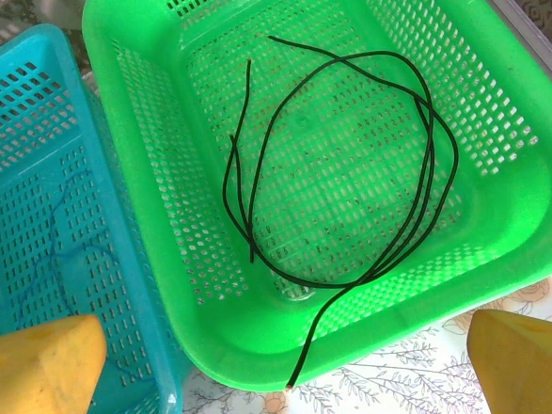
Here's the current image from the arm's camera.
which way does the teal basket @ [60, 252] move in the image to get to the green basket @ [173, 32], up or down?
Up

Which way must the green basket @ [173, 32] move to be centred horizontally in the photo, right or left?
Right

Say right or left: where are the gripper jaws relative to the teal basket @ [60, 252] in the photo?
Right

